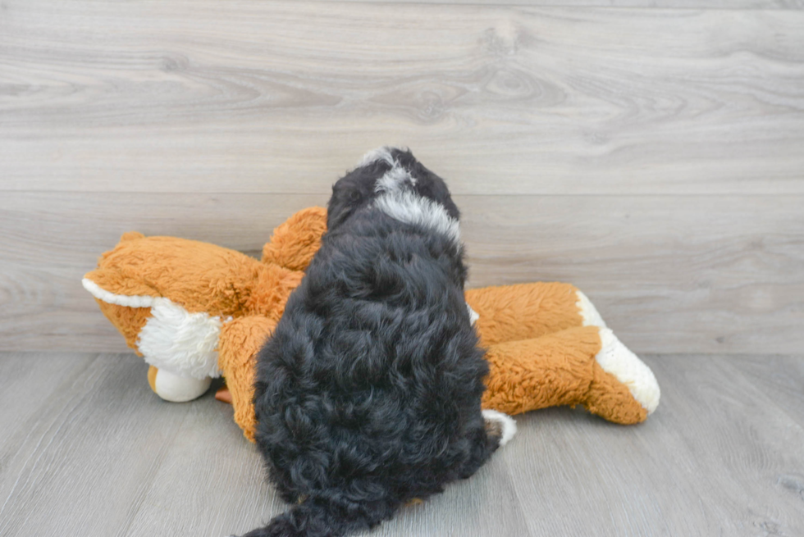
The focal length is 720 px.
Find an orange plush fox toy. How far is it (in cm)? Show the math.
Position in the image: (251, 298)
Edge pixels: (87, 289), (653, 375)
Size in pixels = √((653 − 87)² + (375 − 289)²) = 572 px
Actual size ≈ 48.0 cm
Distance from the camera = focal length × actual size ÷ size in pixels = 720 × 48.0 ÷ 572 = 60.4 cm
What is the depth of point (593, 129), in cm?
68.5
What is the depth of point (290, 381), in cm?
47.5
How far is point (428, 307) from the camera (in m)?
0.478
